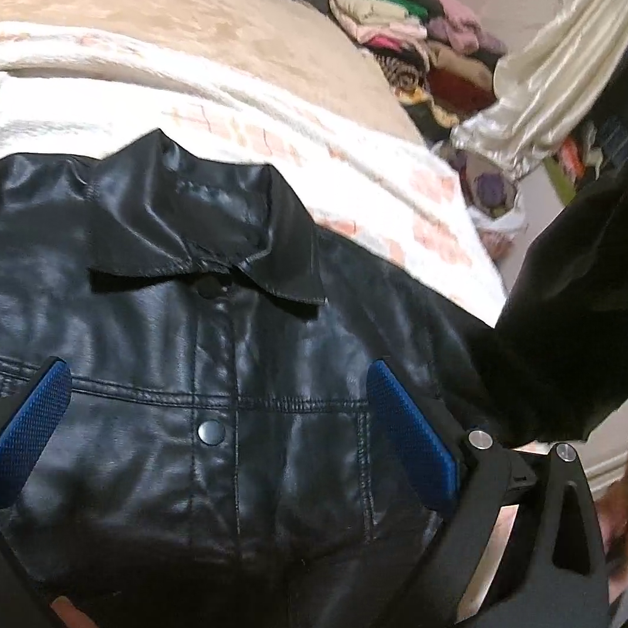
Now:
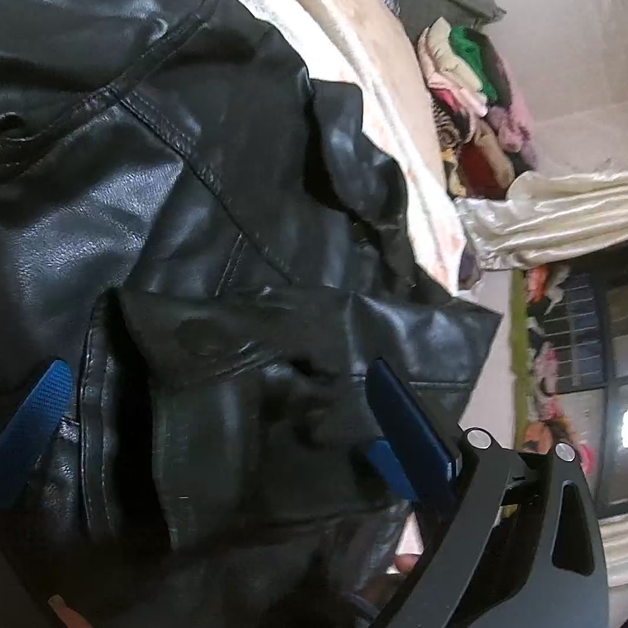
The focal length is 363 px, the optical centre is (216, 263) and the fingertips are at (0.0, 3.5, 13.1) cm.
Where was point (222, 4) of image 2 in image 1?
out of view
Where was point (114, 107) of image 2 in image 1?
out of view
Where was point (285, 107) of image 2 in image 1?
[48, 225]
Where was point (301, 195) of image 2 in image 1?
[92, 300]
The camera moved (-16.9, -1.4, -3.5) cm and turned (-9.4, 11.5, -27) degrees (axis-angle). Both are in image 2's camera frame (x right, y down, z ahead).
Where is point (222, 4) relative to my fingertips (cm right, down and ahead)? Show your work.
Same point in image 1: out of view, so can't triangulate
Depth by eye ≈ 16.3 cm
Right of the camera ≈ 0.4 cm
Down from the camera ≈ -14.3 cm
From the fingertips = (right, down, depth) − fingertips = (0.4, -14.3, 16.3) − (0.0, 3.5, 13.1) = (0.4, -17.8, 3.2) cm
Would the fingertips close on that exact spot? no
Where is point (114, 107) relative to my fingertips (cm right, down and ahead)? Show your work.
Same point in image 1: out of view, so can't triangulate
Depth by eye ≈ 12.0 cm
Right of the camera ≈ -3.7 cm
Down from the camera ≈ -5.7 cm
From the fingertips = (right, down, depth) − fingertips = (-3.7, -5.7, 12.0) − (0.0, 3.5, 13.1) = (-3.7, -9.2, -1.1) cm
Would the fingertips close on that exact spot? no
